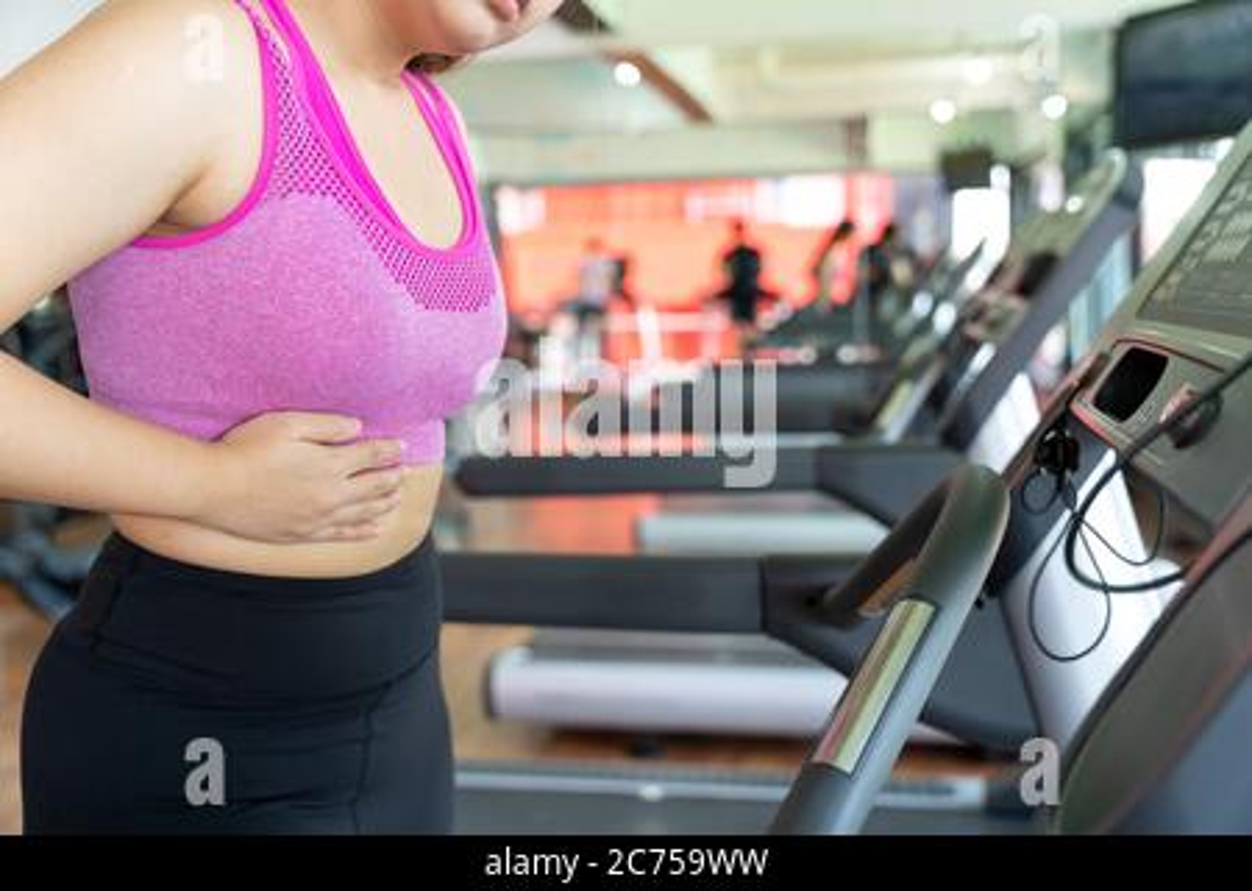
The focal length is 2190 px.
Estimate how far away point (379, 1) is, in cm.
172.9
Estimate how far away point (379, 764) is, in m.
1.815
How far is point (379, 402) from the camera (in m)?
1.723
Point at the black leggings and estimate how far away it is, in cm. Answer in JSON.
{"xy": [240, 703], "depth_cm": 173.6}
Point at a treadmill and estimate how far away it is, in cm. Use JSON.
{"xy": [830, 471], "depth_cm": 355.7}
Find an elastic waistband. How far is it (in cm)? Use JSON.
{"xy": [257, 625], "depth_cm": 172.0}
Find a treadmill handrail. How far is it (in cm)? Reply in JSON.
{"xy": [696, 471], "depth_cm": 374.0}
